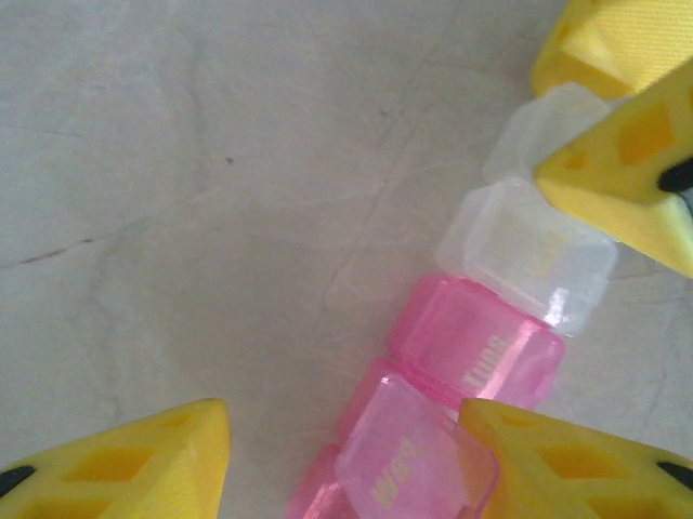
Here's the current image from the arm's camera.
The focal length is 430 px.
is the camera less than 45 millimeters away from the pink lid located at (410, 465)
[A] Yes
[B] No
[B]
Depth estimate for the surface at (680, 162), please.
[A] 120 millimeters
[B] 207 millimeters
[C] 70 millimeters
[C]
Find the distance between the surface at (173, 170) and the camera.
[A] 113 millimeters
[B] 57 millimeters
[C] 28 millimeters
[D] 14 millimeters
[A]
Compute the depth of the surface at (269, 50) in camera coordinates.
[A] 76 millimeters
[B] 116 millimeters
[B]
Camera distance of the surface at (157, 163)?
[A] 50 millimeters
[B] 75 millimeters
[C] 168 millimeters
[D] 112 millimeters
[D]
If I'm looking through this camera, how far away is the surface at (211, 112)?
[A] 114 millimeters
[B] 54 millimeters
[A]
